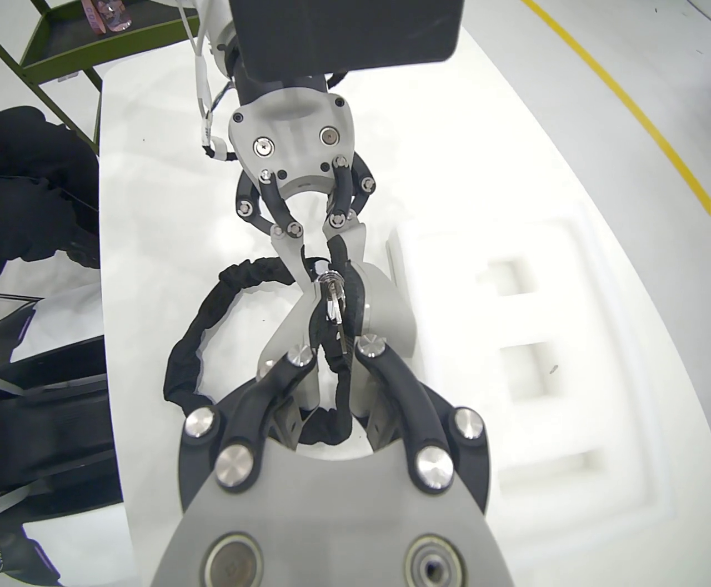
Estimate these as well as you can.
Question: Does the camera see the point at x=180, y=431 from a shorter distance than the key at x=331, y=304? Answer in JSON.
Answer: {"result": false}

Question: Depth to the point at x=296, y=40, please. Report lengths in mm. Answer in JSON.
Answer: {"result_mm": 66}

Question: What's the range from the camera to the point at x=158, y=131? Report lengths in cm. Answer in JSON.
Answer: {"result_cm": 36.3}

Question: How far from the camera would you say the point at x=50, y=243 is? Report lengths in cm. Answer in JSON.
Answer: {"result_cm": 49.1}

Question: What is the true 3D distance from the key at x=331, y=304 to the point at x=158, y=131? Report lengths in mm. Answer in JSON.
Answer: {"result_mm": 416}

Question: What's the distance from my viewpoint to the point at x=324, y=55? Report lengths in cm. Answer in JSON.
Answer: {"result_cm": 7.1}

